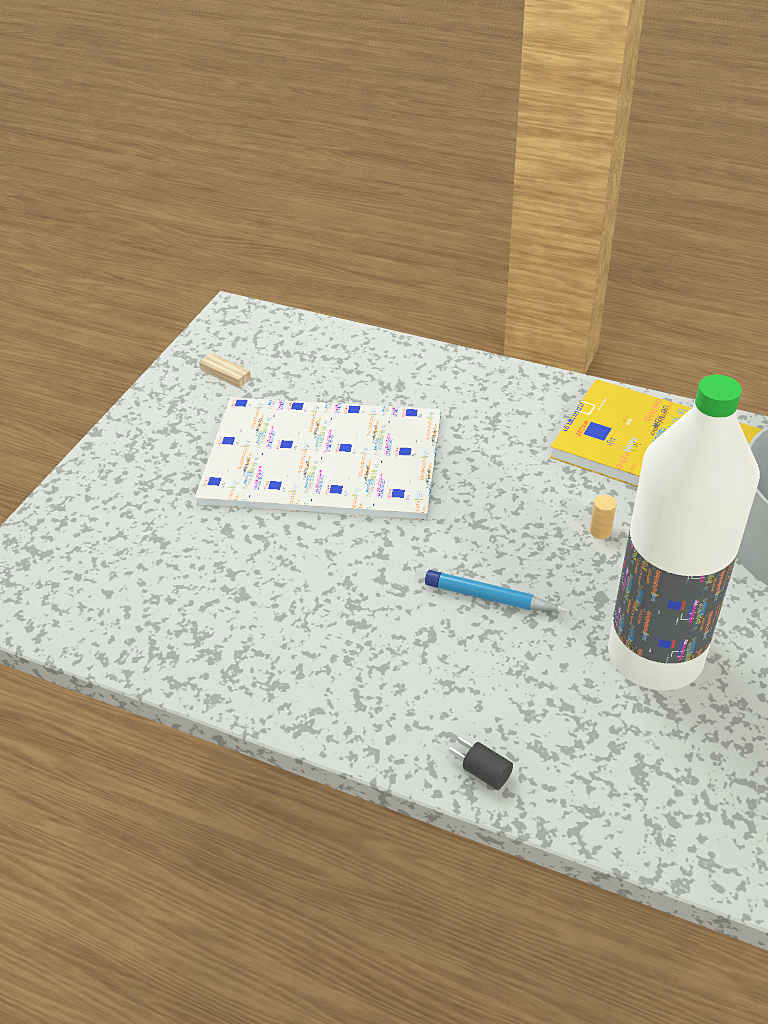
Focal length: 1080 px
**Question:** Which is closer: point (216, 287), the book at (323, 459)?
**Answer:** the book at (323, 459)

**Question:** Need depth of the bottle at (683, 541) from the camera. Measure in m.
**Answer:** about 0.833 meters

**Question:** what depth is the block at (225, 370) at
Measure in m.
**Answer:** about 1.298 meters

**Question:** I want to know how far the cylinder at (603, 516) is from the camera. Measure in m.
**Answer:** about 1.077 meters

**Question:** the depth at point (752, 527) in m?
**Answer:** about 1.032 meters

